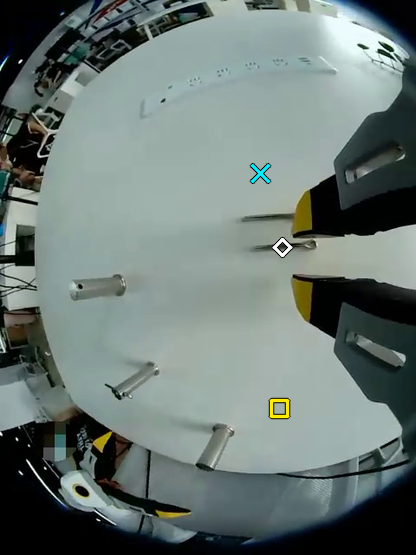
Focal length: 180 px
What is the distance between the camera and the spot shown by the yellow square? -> 14.0 centimetres
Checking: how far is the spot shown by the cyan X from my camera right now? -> 14.6 centimetres
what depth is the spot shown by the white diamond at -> 14.1 centimetres
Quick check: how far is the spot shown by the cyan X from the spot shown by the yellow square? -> 23.2 centimetres
